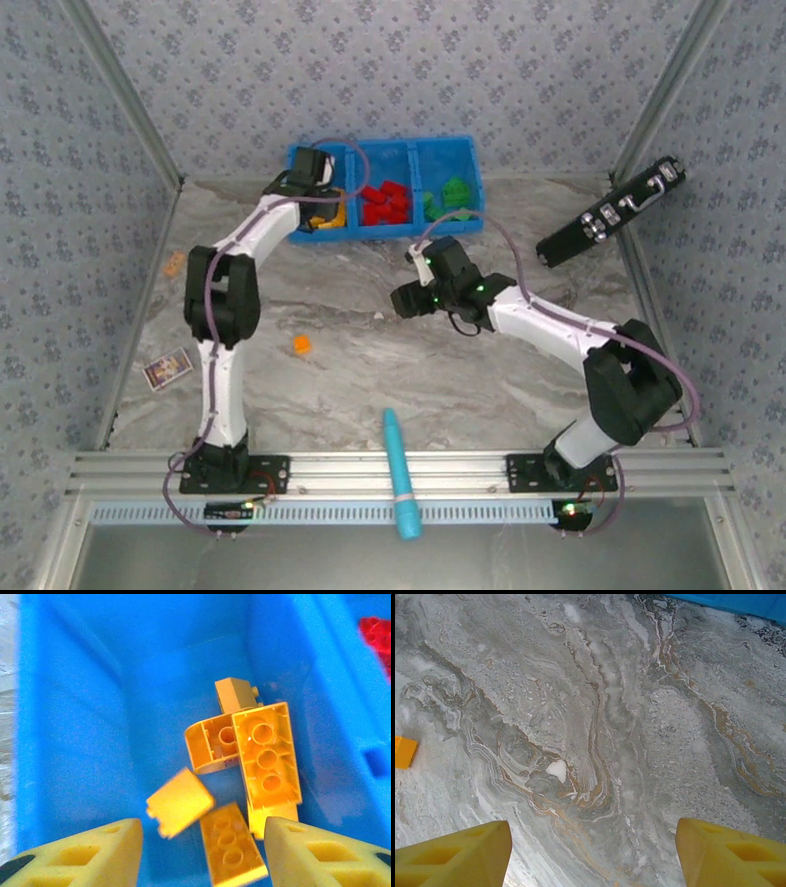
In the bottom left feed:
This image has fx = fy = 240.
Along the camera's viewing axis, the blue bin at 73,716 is 14.8 centimetres out.
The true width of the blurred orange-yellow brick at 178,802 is 4.1 centimetres.
